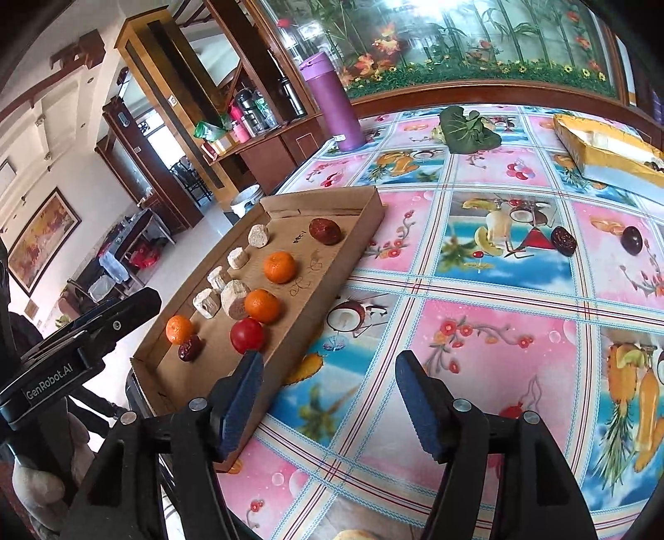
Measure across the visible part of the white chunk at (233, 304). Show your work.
Actual size ≈ 3.7 cm
Edges: (232, 318), (237, 280)
Size in the image = √((237 - 232)² + (318 - 280)²) = 38 px
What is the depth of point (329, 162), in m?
0.466
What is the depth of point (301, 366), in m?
0.190
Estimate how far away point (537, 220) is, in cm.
17.5
